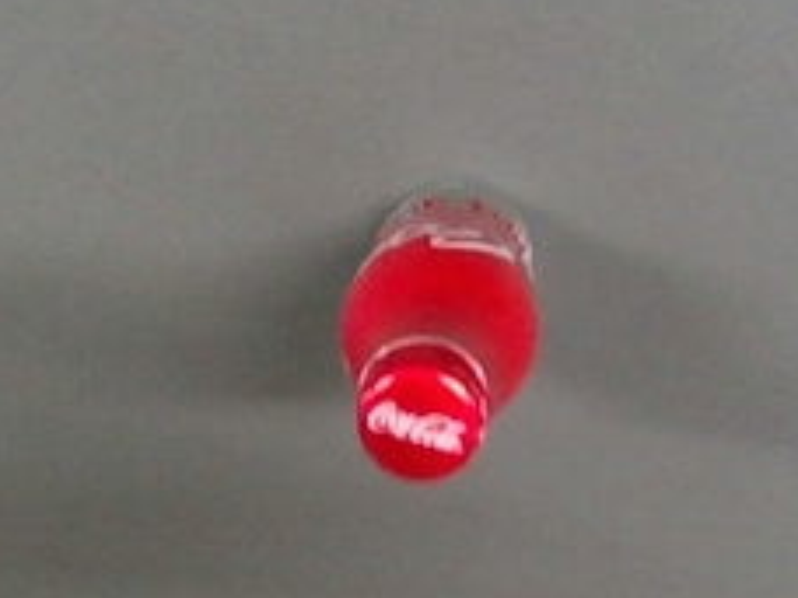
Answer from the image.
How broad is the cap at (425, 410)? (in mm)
around 27 mm
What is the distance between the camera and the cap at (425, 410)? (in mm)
around 279 mm
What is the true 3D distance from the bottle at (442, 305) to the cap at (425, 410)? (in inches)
around 1.5 in
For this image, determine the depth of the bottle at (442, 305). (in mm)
around 309 mm
